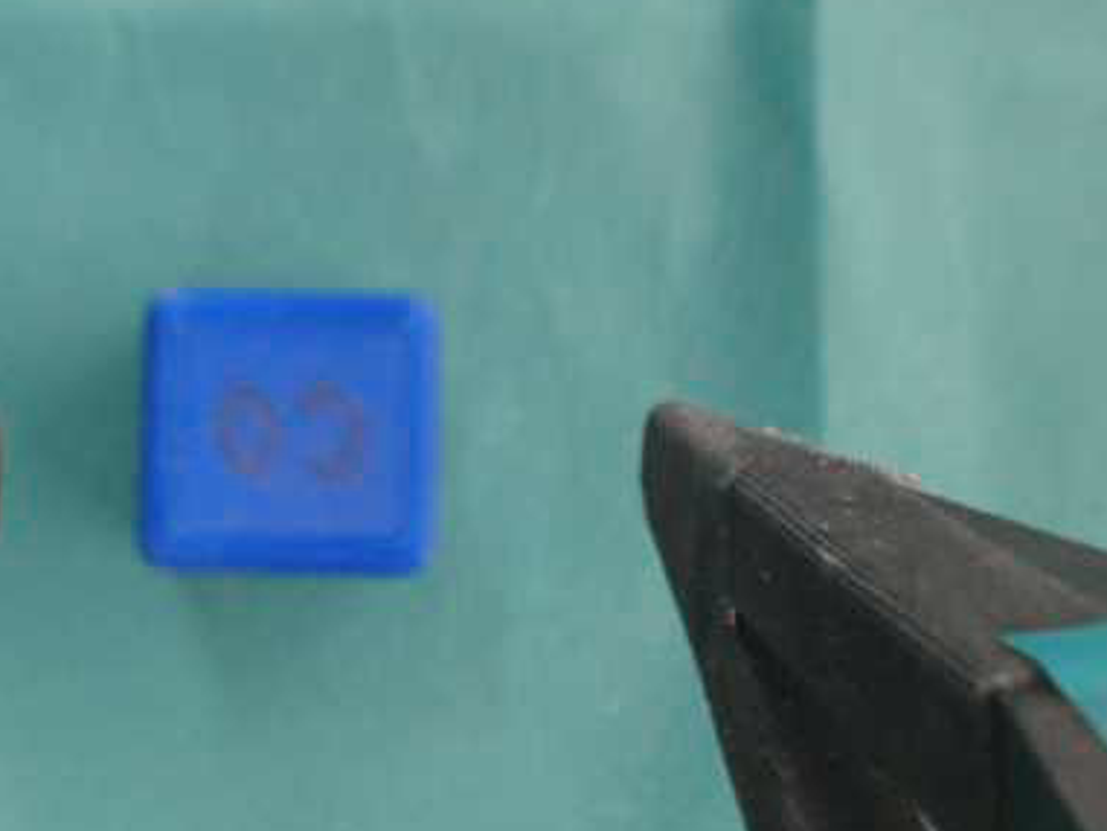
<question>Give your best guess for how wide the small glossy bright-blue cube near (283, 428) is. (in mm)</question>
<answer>About 39mm.</answer>
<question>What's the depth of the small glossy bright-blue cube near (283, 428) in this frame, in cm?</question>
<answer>About 25cm.</answer>
